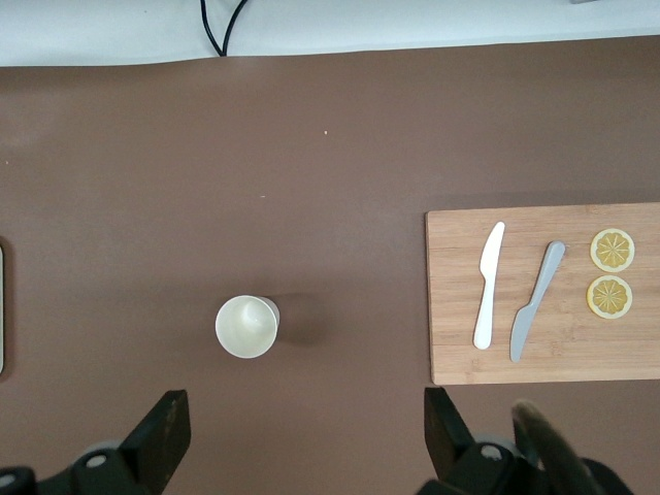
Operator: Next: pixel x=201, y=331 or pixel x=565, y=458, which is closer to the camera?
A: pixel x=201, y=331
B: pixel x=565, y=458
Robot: B: pixel x=565, y=458
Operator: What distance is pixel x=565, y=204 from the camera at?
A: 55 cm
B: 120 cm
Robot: A: 55 cm
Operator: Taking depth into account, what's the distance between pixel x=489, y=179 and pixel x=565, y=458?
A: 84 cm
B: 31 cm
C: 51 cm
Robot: C: 51 cm
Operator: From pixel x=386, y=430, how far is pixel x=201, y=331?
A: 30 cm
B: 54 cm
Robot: A: 30 cm
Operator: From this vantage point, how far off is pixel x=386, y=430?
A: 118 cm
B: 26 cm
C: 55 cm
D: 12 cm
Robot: C: 55 cm
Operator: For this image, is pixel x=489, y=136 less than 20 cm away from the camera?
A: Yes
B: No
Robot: B: No
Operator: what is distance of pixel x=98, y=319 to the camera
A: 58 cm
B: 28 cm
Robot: A: 58 cm
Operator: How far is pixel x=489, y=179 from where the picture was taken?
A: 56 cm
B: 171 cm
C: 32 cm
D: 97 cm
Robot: A: 56 cm
